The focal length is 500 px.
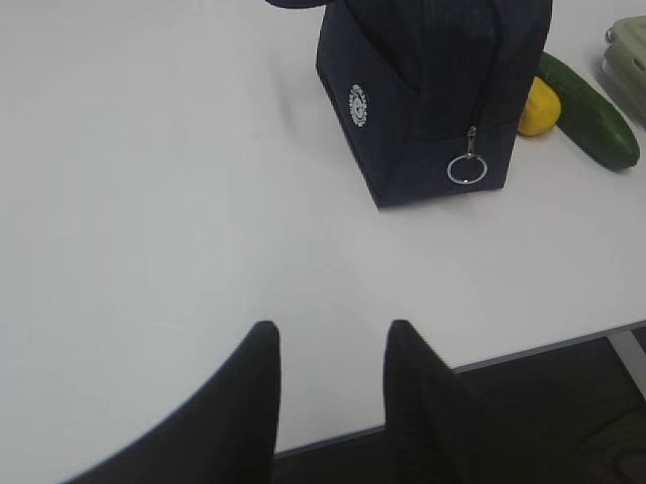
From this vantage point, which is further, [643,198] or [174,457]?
[643,198]

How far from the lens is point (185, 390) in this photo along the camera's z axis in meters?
0.273

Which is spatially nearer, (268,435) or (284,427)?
(268,435)

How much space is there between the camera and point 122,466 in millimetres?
65

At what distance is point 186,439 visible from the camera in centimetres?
7.2

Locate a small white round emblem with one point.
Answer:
(356, 106)

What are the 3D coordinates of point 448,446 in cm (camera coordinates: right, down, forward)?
(1.8, 3.1, 7.0)

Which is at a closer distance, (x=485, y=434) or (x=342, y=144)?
(x=485, y=434)

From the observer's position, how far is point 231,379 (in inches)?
3.54

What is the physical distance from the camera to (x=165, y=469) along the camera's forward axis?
6.4cm

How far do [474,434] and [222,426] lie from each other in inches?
1.48

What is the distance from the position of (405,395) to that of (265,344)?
0.100ft

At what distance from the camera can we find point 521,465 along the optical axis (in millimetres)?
65

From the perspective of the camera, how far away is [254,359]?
0.097 m

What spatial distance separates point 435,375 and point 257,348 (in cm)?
3.6

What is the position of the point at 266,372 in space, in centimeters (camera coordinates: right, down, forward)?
(-1.1, 2.9, 9.8)

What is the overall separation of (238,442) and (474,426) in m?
0.035

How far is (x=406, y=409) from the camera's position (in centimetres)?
9.5
